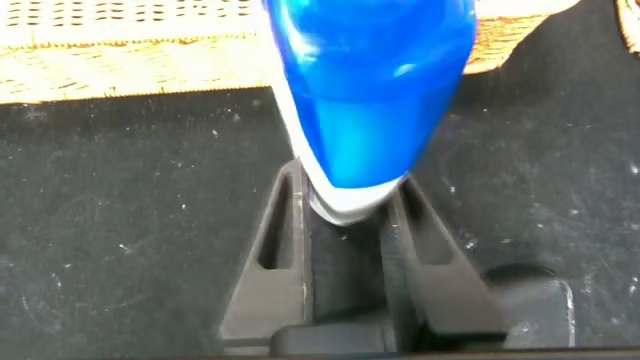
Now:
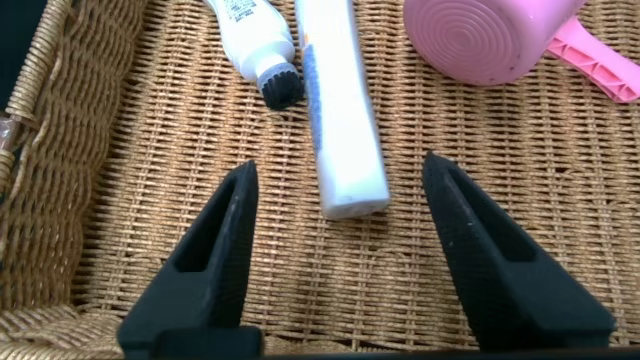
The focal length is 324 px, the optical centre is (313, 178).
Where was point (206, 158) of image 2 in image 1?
out of view
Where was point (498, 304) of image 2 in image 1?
on the gripper
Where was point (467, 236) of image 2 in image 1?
on the gripper
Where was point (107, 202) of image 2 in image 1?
out of view
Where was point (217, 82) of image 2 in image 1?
out of view
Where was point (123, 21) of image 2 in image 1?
out of view
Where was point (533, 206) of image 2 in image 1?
out of view
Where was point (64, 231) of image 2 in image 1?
out of view
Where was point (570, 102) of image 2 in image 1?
out of view
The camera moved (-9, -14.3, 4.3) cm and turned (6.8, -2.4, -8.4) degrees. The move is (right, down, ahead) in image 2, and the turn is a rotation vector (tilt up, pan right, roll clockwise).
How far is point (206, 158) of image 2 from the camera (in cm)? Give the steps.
In image 1: out of view, so can't triangulate
Depth by eye ≈ 20.7 cm
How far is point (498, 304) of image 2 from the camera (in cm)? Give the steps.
In image 1: it moves with the camera, so can't triangulate
Depth by eye ≈ 7.6 cm
